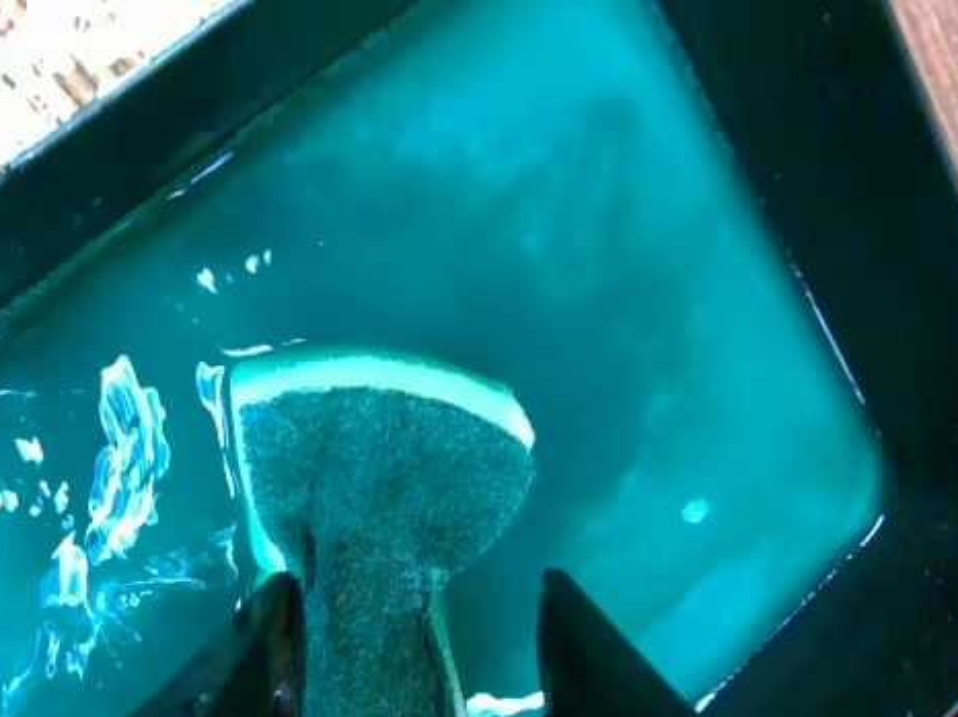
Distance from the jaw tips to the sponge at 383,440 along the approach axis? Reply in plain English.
For the fingertips to be even with the sponge at 383,440, the arm must advance 23 mm.
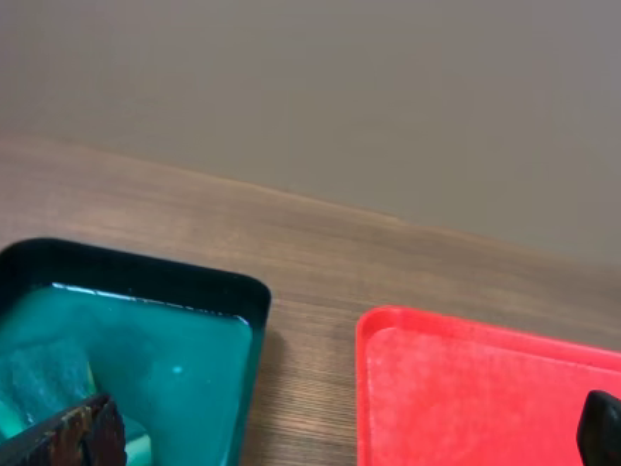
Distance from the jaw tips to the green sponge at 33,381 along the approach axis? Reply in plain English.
For the fingertips to be even with the green sponge at 33,381, the arm must advance 114 mm.
